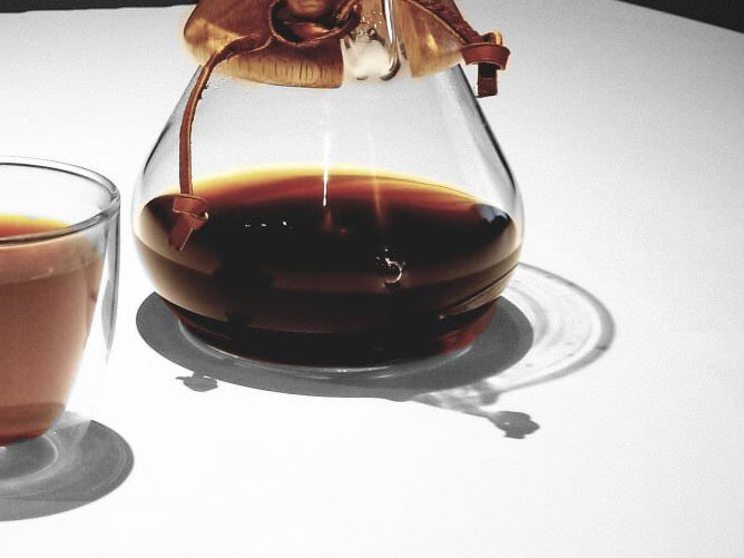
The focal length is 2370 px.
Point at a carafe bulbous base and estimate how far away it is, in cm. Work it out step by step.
Location: (333, 221)
Edges: (136, 227), (520, 214)
Apparent size = sqrt((520 - 136)**2 + (227 - 214)**2) = 384 px
Actual size ~ 12.3 cm
Distance from the camera = focal length * actual size / apparent size = 2370 * 12.3 / 384 = 75.9 cm
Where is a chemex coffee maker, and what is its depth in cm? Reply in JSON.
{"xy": [334, 23], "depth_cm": 73.7}
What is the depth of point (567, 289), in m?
0.856
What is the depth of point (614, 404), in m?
0.760
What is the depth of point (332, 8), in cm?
73.2
